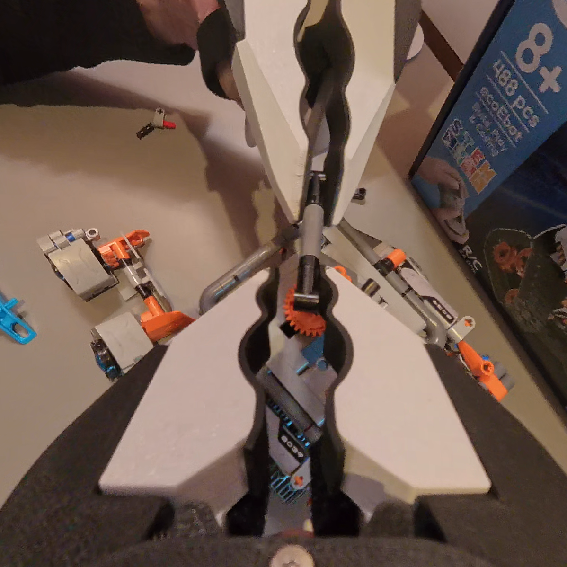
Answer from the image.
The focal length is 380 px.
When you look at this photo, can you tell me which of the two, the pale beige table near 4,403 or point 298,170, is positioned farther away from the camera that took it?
The pale beige table near 4,403 sits farther back.
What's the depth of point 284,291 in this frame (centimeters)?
18.7 centimeters from the camera.
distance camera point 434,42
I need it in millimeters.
The depth is 381 millimeters.
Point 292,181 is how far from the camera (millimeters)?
It's 146 millimeters away.
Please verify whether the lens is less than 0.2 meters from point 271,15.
Yes.
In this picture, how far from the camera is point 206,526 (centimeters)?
Its depth is about 5.5 centimeters.
